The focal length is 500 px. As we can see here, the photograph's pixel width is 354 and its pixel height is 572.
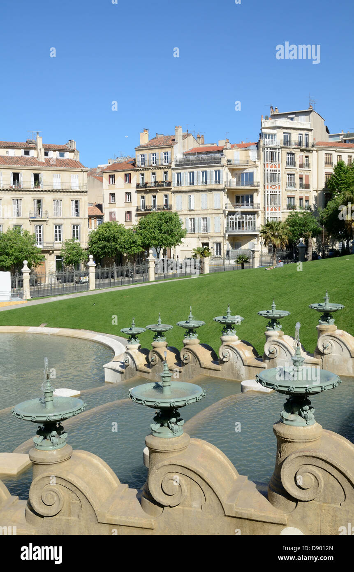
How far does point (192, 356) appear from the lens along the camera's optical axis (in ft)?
57.0

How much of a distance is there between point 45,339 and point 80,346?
330cm

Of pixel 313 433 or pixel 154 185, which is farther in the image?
pixel 154 185

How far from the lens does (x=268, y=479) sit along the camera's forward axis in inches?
356

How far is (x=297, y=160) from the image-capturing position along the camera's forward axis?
237 ft

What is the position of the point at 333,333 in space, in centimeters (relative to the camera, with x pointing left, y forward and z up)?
(-506, 1620, -154)

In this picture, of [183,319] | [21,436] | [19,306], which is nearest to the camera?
[21,436]

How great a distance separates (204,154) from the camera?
71812mm

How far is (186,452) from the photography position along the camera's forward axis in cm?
762

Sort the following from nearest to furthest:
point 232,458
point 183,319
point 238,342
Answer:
point 232,458 < point 238,342 < point 183,319

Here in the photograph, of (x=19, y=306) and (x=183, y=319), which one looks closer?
(x=183, y=319)

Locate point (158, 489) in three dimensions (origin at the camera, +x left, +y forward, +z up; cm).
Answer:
(28, 738, -300)

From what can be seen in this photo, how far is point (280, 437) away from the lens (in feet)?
24.4

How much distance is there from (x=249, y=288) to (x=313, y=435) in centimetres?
2152

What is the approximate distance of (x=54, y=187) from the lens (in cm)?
6469

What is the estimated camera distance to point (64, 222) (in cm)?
6538

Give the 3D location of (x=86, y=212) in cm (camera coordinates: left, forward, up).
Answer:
(1207, 6706, 989)

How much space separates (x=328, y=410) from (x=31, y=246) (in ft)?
165

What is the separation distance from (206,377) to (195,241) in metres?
54.6

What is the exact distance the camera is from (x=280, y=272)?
3123 centimetres

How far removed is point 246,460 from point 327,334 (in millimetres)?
7515

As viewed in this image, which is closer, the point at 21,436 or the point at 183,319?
the point at 21,436

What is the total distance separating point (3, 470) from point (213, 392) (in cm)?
727
